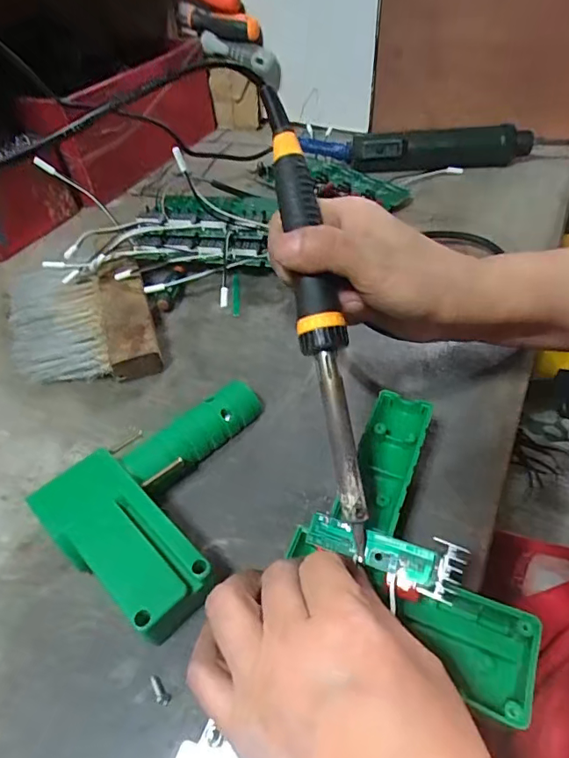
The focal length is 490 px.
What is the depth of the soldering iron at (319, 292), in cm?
25.0
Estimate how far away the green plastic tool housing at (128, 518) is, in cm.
30.1
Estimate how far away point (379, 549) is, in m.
0.241
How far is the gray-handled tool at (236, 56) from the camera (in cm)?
62.5
